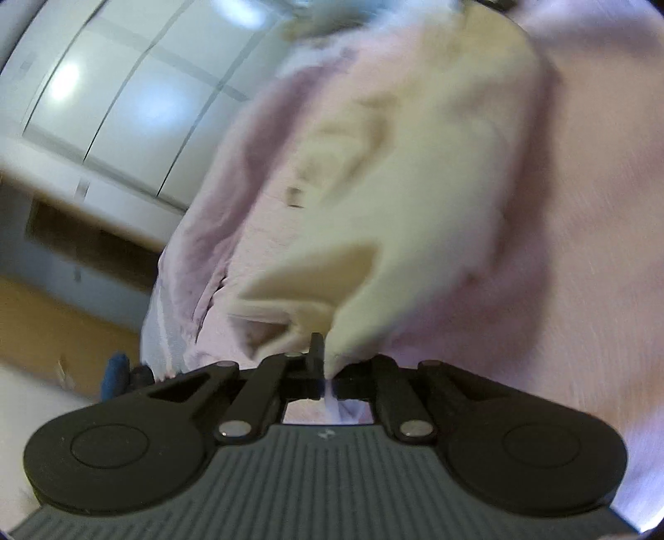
Between the spot at pixel column 509, row 431 and the spot at pixel column 109, row 206, which is further from where the shot was taken?
the spot at pixel column 109, row 206
Which of the spot at pixel column 194, row 50 or the spot at pixel column 199, row 505 is the shorter distance from the camera?
the spot at pixel column 199, row 505
What's the z-distance of the spot at pixel column 158, row 166 from the camera? Use feet.
5.8 ft
Distance of the spot at pixel column 215, row 303 from the lens? Use feet.
1.8 ft
